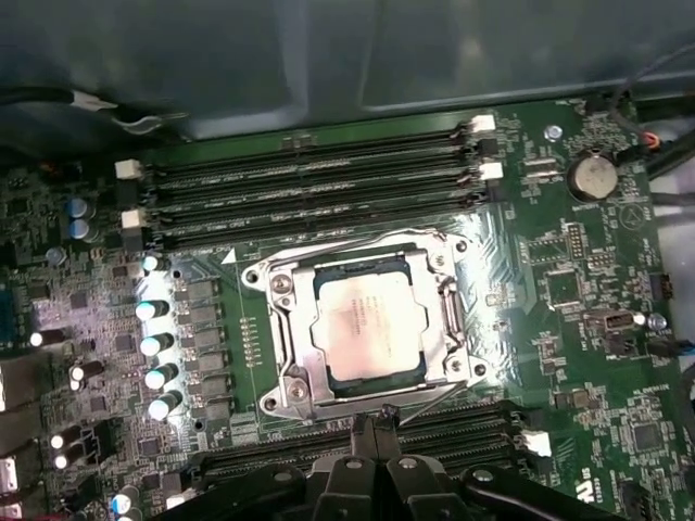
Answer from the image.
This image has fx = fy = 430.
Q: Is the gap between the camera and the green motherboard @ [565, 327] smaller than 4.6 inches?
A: no
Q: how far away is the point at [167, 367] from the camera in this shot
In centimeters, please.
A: The point at [167, 367] sits about 18.6 centimeters away.
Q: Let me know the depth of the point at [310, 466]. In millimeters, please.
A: Depth: 184 millimeters.
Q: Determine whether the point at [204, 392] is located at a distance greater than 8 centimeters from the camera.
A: yes
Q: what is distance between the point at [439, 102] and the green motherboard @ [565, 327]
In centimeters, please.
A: Roughly 11.9 centimeters.
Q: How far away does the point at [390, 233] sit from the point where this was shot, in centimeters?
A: Somewhere near 19.3 centimeters.
